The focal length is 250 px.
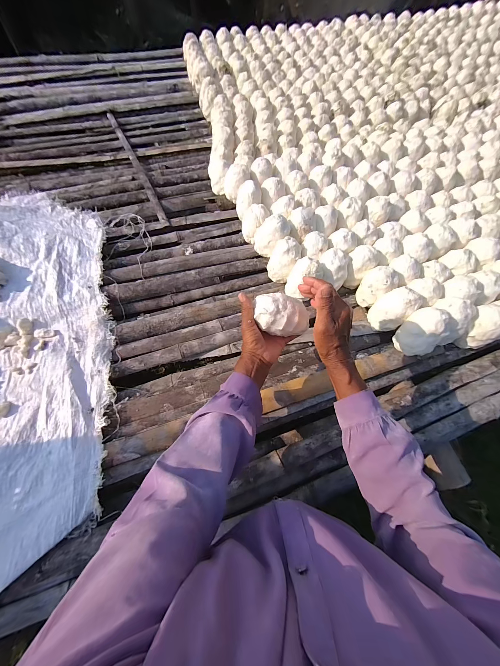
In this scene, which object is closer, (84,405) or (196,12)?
(84,405)

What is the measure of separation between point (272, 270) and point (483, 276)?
0.485 metres

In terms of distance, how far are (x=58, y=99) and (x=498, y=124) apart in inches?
65.67

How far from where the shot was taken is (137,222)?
0.756 meters

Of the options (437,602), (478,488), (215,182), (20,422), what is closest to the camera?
(437,602)

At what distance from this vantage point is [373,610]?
0.187 metres

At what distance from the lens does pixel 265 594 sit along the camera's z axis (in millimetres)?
195

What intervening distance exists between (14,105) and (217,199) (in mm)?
950

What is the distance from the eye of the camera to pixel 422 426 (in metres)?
0.522

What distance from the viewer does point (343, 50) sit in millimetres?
1094

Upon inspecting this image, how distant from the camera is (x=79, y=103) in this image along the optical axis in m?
0.999

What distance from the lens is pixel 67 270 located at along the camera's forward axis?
2.180ft

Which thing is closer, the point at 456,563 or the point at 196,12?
the point at 456,563

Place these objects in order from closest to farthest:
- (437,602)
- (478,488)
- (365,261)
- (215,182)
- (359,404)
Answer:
(437,602) < (359,404) < (365,261) < (215,182) < (478,488)

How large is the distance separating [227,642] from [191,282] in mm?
631

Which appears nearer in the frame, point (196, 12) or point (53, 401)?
point (53, 401)

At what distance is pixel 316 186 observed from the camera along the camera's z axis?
75.2 centimetres

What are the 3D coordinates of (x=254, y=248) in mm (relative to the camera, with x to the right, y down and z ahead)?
(12, -240, 707)

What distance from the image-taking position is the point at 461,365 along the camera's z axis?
0.571 m

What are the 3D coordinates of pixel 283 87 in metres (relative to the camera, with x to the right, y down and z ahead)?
(0.131, -0.947, 0.962)

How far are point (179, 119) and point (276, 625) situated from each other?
143.0 centimetres

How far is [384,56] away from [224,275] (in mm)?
1252

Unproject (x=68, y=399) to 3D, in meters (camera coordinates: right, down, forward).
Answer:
(-0.375, 0.139, 0.515)
